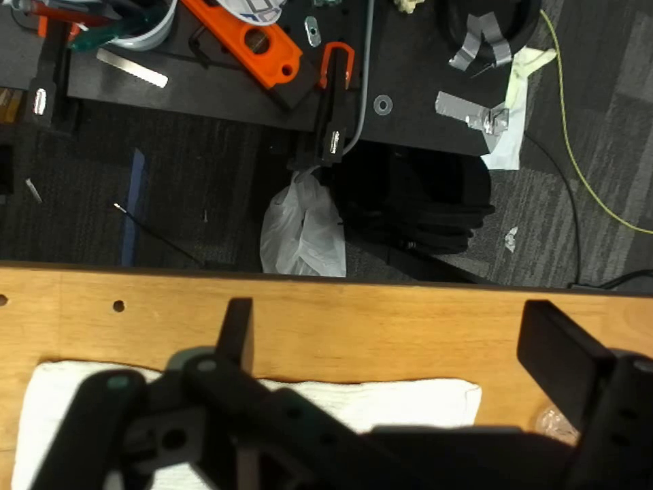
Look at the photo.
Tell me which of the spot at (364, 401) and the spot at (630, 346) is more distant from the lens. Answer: That would be the spot at (630, 346).
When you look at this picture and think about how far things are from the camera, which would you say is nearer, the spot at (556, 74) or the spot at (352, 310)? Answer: The spot at (352, 310) is closest.
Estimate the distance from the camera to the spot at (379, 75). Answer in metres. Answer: The depth is 0.466 meters.
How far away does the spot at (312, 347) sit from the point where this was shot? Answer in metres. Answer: Around 0.422 meters.
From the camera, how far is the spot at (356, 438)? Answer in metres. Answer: Looks like 0.086 meters.
